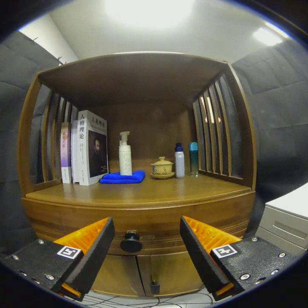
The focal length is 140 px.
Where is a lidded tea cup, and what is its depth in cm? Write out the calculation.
Position in the image: (162, 167)
Endpoints: (151, 170), (172, 166)
Size in pixels = √((172 - 151)² + (170 - 166)²) = 21 px
Actual size ≈ 7.2 cm
Distance = focal length × actual size / size in pixels = 140 × 7.2 / 21 = 48.0 cm
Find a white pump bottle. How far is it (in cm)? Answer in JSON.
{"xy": [125, 154], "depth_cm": 49.0}
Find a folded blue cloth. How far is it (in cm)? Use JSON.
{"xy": [122, 177], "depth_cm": 43.7}
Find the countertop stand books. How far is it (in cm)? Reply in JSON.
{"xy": [88, 148], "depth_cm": 41.0}
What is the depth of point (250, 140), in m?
0.253
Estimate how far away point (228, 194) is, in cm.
24.1
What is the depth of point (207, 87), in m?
0.414
